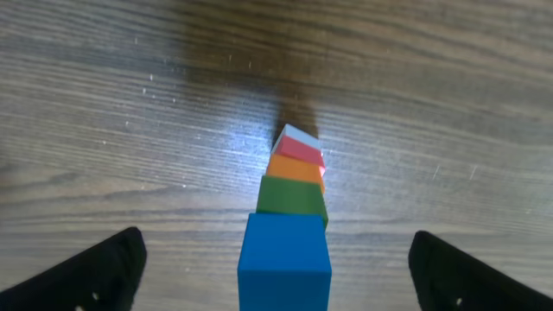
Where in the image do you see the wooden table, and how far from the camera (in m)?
(103, 103), 0.194 m

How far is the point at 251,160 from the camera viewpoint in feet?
0.675

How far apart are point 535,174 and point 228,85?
0.226 meters

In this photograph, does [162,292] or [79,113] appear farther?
[162,292]

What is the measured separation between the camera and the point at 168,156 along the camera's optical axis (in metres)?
0.207

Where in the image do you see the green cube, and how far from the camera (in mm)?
[292,194], 115 mm

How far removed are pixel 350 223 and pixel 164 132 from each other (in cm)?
15.6

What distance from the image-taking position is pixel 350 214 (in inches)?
8.67

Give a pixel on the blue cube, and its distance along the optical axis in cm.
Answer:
(283, 258), 8.6 cm

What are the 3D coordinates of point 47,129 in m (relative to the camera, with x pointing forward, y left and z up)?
(0.202, 0.164, 0.021)

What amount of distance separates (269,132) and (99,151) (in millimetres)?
126

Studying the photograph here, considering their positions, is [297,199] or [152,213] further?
[152,213]

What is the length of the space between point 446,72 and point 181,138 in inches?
7.14

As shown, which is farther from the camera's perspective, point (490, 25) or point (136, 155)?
point (136, 155)

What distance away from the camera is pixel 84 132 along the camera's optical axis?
0.663 feet

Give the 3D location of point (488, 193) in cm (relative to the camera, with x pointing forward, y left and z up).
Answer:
(20.9, -15.9, -2.6)

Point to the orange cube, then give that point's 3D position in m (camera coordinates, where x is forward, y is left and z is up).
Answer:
(295, 168), at (0.135, -0.009, -0.005)

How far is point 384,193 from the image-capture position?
8.35 inches

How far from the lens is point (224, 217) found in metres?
0.225

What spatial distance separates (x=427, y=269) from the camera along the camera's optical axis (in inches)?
3.45

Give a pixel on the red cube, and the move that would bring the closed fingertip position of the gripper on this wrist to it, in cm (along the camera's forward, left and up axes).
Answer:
[301,149], offset (6.3, -1.5, 3.6)

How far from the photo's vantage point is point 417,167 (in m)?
0.203
